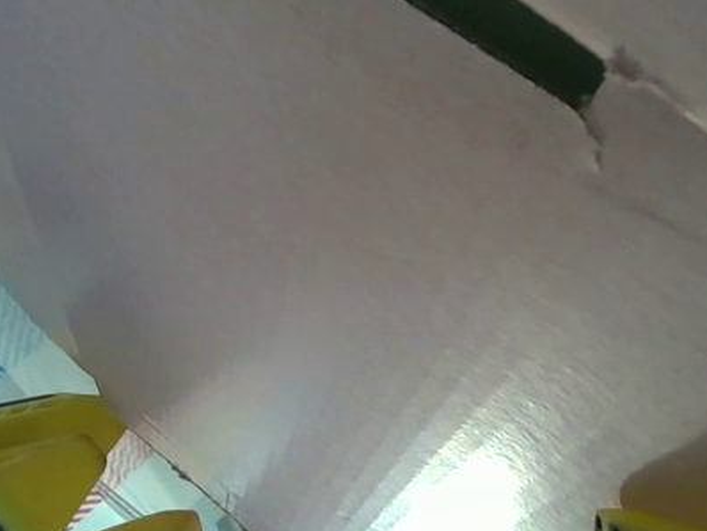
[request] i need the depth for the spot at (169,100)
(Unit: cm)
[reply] 11.7
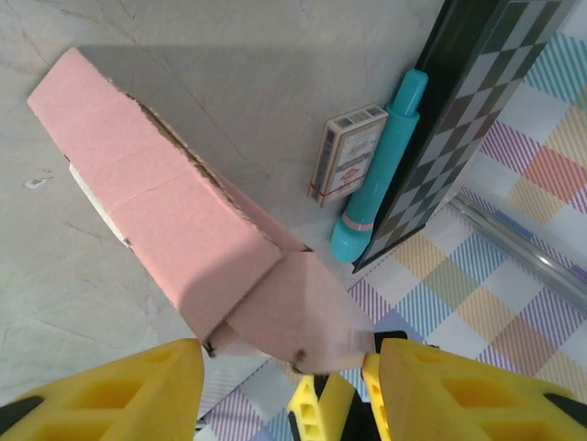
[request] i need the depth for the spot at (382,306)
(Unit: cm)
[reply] 78.0
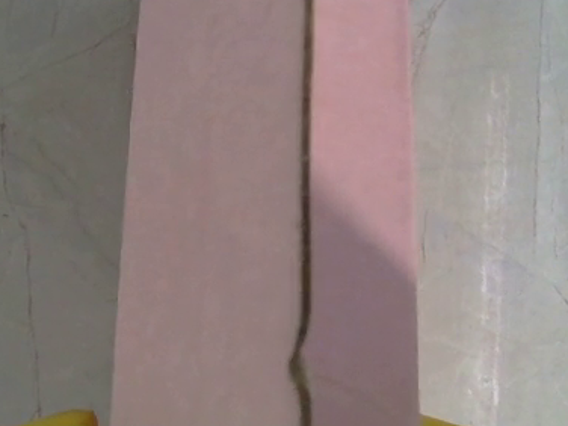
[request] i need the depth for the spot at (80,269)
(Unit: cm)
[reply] 19.1
